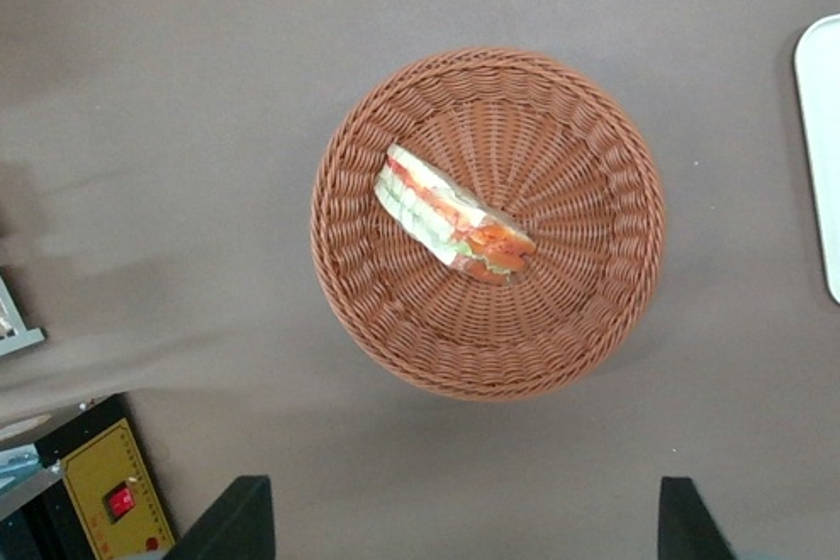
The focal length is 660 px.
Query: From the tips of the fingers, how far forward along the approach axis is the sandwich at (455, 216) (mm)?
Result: 326 mm.
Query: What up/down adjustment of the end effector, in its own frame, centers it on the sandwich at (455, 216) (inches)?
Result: Move the gripper 1.7 in up.
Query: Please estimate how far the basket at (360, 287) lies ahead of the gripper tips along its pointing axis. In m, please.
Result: 0.411 m along the approach axis.
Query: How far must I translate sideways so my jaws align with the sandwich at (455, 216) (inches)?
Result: Close to 1.3 in to the left.
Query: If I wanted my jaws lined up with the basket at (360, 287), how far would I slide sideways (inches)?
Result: It comes to 4.9 in to the left.
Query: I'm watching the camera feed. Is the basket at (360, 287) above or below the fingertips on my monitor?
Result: In the picture, the basket at (360, 287) is above the fingertips.
